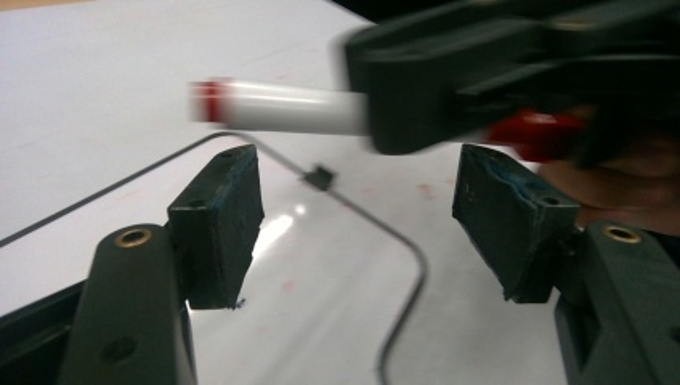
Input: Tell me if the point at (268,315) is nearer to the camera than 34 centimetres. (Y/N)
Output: Y.
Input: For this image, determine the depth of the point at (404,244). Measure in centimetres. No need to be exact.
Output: 21
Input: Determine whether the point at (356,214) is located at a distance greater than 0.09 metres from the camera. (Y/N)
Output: Y.
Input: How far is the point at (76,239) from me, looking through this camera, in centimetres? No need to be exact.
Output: 16
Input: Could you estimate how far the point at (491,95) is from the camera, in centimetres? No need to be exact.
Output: 8
